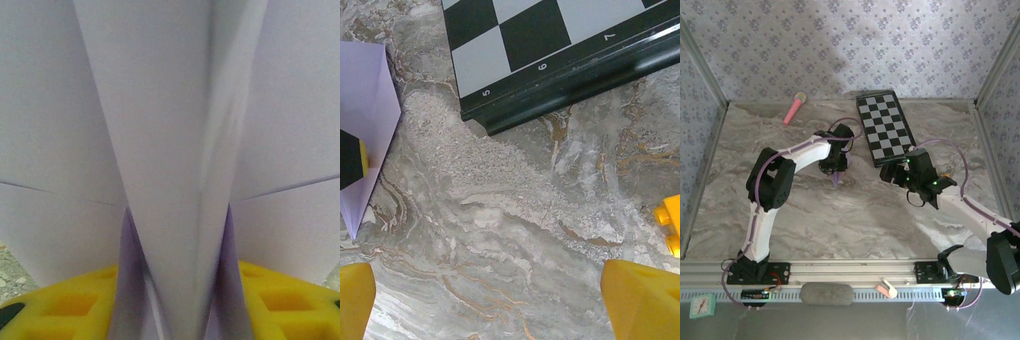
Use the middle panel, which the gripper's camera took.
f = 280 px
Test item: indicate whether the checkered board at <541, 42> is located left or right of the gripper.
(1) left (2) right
2

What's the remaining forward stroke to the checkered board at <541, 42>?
5 inches

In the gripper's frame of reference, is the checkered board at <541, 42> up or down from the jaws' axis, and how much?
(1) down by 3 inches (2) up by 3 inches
2

